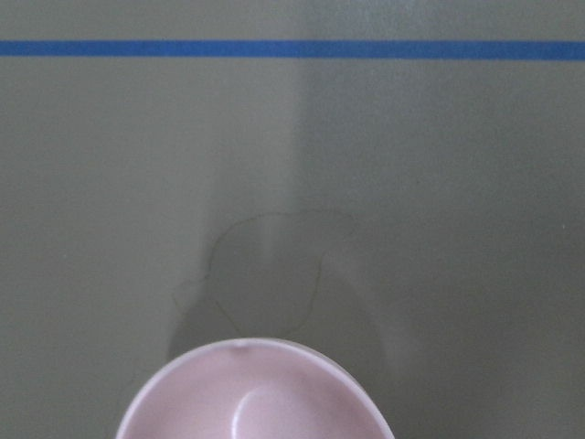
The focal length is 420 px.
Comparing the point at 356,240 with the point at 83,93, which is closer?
the point at 356,240

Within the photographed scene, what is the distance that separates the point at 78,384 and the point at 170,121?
6.23 inches

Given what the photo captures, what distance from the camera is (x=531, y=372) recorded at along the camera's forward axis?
0.20m

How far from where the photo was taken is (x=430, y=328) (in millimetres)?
212

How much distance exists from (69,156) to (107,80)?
49mm

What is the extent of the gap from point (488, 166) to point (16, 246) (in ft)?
0.88

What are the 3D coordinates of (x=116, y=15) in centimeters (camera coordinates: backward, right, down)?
(-24.7, -10.3, -11.9)

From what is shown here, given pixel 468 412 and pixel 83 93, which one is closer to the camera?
pixel 468 412

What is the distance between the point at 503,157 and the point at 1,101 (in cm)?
28.9

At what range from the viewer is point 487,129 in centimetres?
21.2

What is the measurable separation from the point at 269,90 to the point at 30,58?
0.492ft

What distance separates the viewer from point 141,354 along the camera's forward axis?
23.4 cm

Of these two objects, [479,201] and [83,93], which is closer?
[479,201]

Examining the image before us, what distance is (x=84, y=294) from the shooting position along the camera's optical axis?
0.24m

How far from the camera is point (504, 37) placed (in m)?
0.21

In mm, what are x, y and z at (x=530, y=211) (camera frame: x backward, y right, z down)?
(-207, 117, -3)

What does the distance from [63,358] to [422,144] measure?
0.759ft

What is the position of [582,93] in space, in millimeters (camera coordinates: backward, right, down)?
(-207, 143, -61)

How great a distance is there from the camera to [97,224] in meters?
0.24

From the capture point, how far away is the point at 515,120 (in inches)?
8.30

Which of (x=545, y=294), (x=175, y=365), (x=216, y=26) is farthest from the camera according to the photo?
(x=216, y=26)

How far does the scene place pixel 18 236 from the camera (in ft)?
0.82

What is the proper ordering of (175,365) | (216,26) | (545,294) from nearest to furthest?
1. (175,365)
2. (545,294)
3. (216,26)
